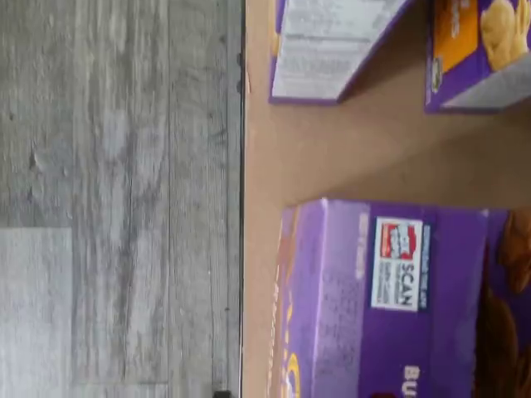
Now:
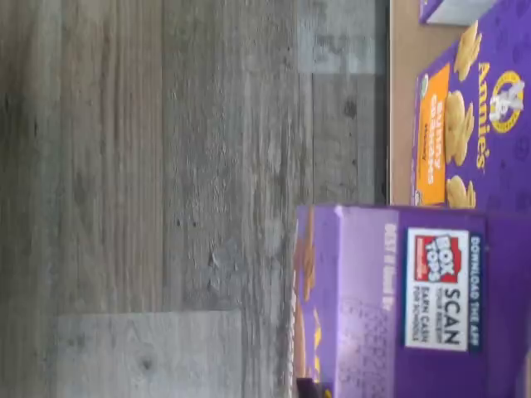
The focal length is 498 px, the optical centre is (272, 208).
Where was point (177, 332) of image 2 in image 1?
out of view
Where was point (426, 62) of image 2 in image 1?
out of view
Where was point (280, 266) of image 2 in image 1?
[124, 171]
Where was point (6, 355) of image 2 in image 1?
out of view
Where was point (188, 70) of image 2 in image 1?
out of view
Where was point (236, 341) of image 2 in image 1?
[66, 265]
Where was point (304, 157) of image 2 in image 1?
[157, 31]
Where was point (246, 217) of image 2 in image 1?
[80, 108]
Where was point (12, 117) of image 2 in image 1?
out of view
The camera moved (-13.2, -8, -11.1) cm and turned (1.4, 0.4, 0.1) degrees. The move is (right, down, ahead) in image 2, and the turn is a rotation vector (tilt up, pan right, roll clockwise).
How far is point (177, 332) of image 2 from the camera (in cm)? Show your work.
Same point in image 1: out of view, so can't triangulate
Estimated depth ~ 51.0 cm
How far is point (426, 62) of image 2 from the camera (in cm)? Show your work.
Same point in image 1: out of view, so can't triangulate
Estimated depth ~ 46.2 cm
